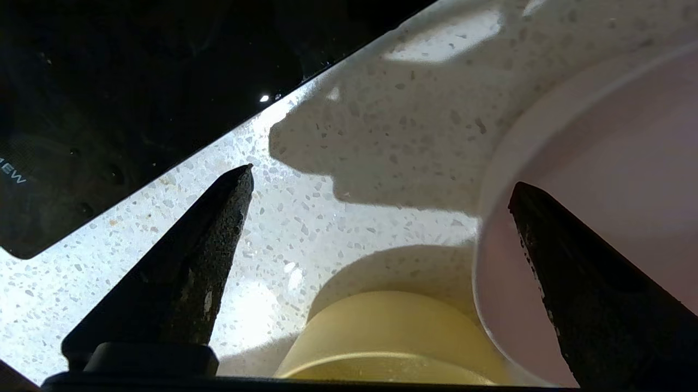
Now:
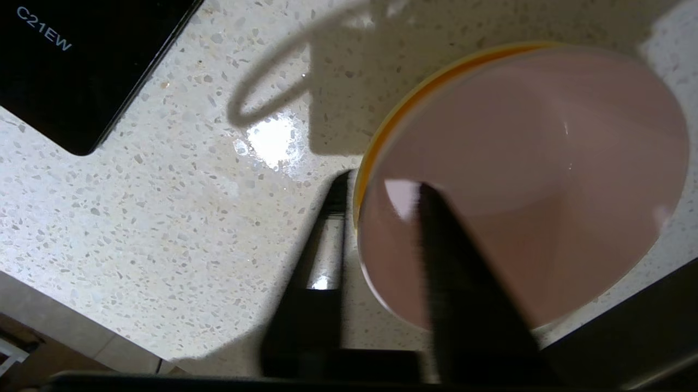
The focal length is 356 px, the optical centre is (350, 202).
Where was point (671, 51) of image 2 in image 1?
hidden
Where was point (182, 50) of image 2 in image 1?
[134, 202]
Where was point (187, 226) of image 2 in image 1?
hidden
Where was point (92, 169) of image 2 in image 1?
[33, 263]
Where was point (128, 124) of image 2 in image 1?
[73, 240]
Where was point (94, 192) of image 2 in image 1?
[31, 279]
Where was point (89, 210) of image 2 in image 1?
[24, 290]
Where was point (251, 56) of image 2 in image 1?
hidden
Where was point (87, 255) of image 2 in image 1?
[15, 321]
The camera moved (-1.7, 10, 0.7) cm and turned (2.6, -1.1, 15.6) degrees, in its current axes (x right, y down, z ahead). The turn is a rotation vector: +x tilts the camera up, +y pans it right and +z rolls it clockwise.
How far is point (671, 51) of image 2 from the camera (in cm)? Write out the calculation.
Same point in image 1: hidden, so can't triangulate
Depth by eye ≈ 16.3 cm
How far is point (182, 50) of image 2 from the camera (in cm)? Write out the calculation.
Same point in image 1: (134, 202)
Lens distortion: small
With the camera's turn undone = (134, 202) rotated by (-2.6, 1.1, -15.6) degrees = (152, 275)
Shift in y = 275 − 50 = 225 px
Pixels from centre = 275 − 202 = 73 px
Depth = (focal length × move down − pixels from centre × move ahead) ÷ shift = (356 × 10 − 73 × 0.7) ÷ 225 = (3560 − 51.1) ÷ 225 = 3508.9 ÷ 225 = 15.6 cm
